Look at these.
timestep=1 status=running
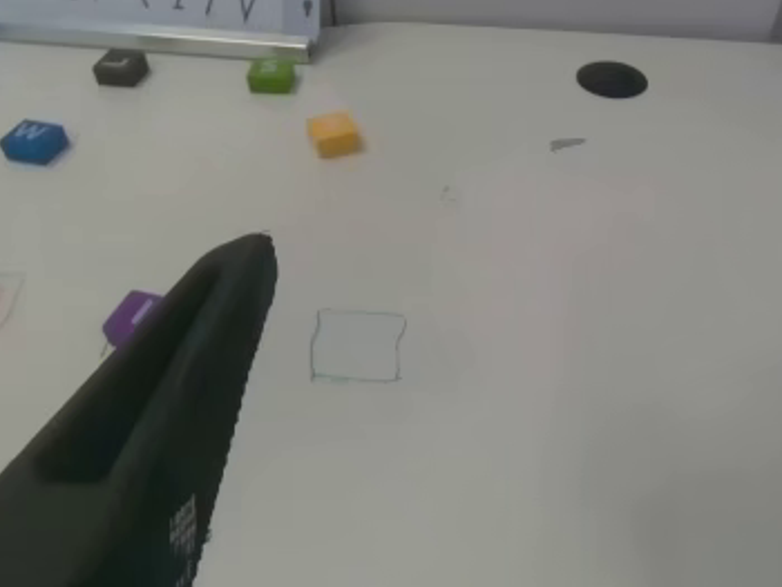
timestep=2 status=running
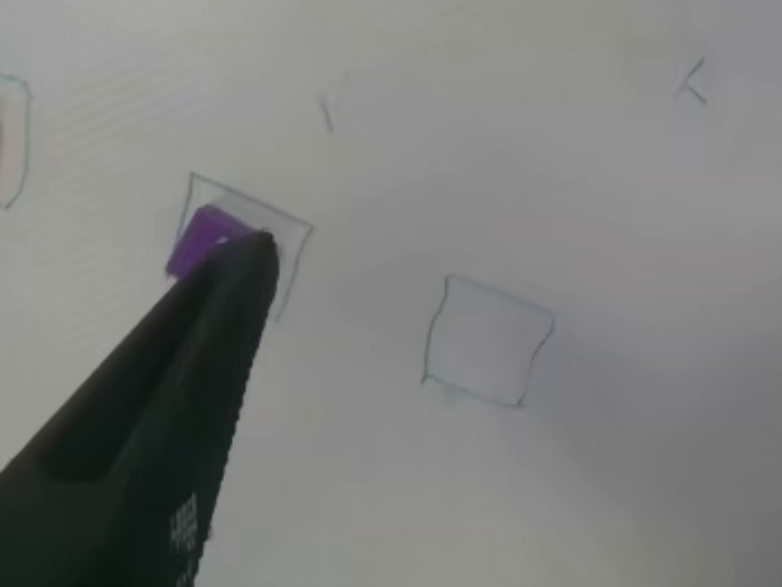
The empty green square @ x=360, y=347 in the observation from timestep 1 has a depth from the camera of 0.398 m.
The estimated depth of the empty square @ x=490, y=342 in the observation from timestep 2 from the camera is 0.316 m.
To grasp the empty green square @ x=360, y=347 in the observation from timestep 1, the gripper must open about 0.048 m.
